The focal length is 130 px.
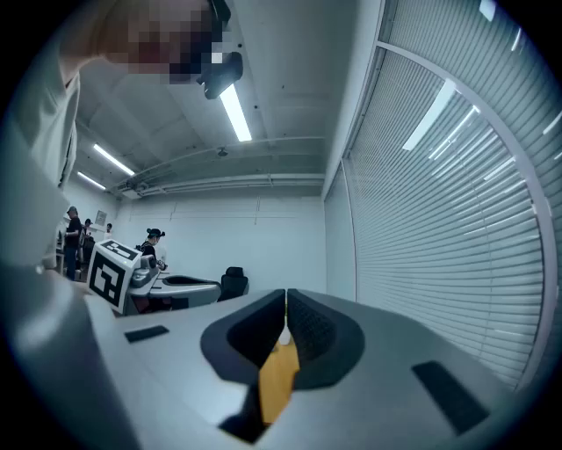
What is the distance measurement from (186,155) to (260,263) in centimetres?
262.1

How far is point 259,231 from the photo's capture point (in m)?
2.636

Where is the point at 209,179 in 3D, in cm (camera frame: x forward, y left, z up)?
(250.8, 154.6, 91.6)

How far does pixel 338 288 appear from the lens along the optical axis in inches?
54.94

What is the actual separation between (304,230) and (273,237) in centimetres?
61.1

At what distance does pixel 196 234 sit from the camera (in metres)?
2.777

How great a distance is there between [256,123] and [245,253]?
258.1cm

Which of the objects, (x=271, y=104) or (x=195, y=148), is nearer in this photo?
(x=271, y=104)

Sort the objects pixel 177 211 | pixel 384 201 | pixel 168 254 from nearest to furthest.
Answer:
pixel 384 201
pixel 168 254
pixel 177 211

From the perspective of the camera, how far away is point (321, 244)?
2.385 metres

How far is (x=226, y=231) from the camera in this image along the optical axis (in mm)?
2714

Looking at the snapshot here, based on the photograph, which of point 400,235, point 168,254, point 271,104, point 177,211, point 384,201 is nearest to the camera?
point 400,235

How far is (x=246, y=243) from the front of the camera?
2585 mm

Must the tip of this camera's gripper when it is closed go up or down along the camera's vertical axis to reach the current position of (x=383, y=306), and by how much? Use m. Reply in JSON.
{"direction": "down", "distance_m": 0.440}

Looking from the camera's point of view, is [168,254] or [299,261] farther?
[168,254]

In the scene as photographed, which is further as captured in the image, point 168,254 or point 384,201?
point 168,254

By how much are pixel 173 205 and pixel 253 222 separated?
2639 mm

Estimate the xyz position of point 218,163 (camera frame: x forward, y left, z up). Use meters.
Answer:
(2.906, 1.588, 1.456)

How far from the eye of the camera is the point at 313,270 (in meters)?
2.248

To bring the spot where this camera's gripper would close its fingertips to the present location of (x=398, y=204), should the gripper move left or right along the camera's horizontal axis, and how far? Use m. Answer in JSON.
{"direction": "right", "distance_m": 0.609}

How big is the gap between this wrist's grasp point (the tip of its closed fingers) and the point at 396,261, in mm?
770

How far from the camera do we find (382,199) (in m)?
0.706

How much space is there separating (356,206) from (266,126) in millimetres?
2202

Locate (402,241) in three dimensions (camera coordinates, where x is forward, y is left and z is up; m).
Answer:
(0.527, -0.596, -0.090)

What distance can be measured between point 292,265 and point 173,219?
3.350 meters

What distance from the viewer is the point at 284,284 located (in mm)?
2244

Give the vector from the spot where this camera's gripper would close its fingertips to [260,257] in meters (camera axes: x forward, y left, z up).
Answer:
(2.354, 0.424, -0.590)
